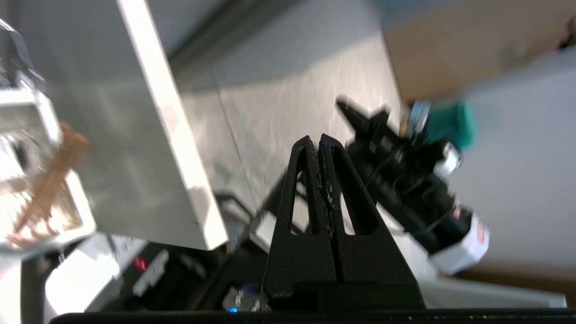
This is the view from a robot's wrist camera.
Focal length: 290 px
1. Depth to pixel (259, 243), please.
52.9 cm, roughly.
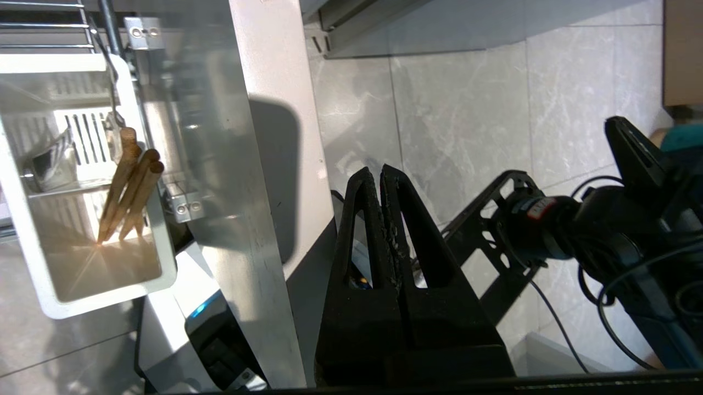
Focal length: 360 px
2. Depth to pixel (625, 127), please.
33.2 cm, roughly.
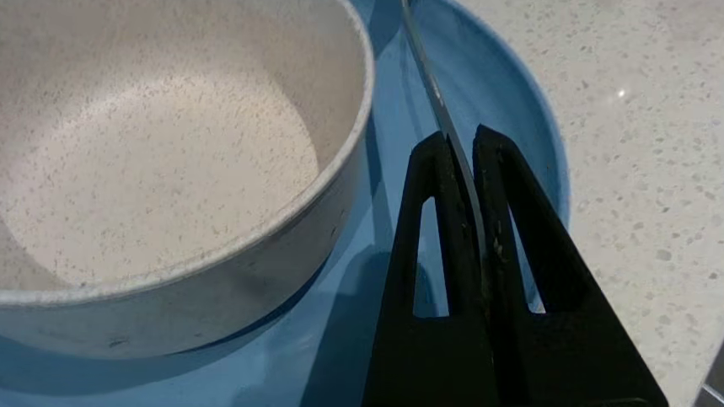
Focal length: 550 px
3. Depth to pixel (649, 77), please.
22.3 cm, roughly.
